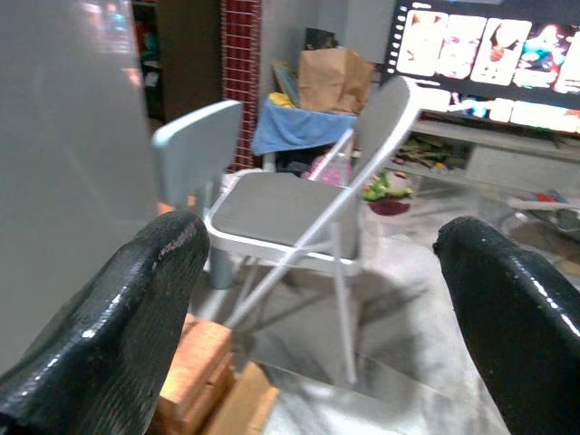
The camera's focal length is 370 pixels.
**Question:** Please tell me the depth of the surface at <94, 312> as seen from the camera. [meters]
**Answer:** Roughly 0.059 m.

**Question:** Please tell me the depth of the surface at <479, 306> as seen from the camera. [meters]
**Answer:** Roughly 0.081 m.

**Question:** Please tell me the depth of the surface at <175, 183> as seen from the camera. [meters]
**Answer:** Roughly 0.767 m.

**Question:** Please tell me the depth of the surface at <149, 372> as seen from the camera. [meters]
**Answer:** Roughly 0.069 m.

